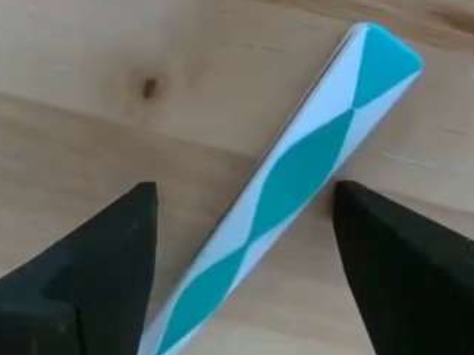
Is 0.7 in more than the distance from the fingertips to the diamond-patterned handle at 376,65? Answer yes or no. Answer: No
